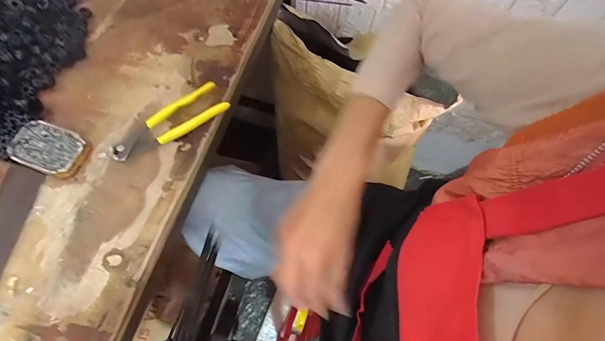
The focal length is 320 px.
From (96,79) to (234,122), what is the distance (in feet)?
3.04

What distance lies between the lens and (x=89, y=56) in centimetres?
49.4

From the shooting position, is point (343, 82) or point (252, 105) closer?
point (343, 82)

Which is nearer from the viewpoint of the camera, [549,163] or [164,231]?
[549,163]

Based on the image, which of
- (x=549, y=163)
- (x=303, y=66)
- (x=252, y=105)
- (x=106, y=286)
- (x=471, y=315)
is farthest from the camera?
(x=252, y=105)

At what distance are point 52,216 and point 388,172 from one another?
0.90 m

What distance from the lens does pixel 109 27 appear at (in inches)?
20.23

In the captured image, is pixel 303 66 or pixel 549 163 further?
pixel 303 66

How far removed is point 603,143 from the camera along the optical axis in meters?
0.17

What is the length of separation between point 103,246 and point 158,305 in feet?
2.39

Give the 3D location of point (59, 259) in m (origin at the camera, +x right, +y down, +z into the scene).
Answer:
(-0.290, 0.106, 0.385)

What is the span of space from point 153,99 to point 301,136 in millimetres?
352

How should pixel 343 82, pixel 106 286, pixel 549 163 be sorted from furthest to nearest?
pixel 343 82 → pixel 106 286 → pixel 549 163

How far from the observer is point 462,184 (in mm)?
265

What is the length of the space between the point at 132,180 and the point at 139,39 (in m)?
0.24

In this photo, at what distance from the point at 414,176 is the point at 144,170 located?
3.355 ft

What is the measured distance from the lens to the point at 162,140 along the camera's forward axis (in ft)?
1.45

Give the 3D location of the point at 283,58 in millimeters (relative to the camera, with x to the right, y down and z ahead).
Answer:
(-38, -219, 633)

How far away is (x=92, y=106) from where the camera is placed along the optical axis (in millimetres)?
463

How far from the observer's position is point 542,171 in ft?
0.67

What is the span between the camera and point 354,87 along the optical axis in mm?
561

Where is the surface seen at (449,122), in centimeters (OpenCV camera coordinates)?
(42.7, -14.0, 93.9)

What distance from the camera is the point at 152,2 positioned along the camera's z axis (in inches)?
20.91
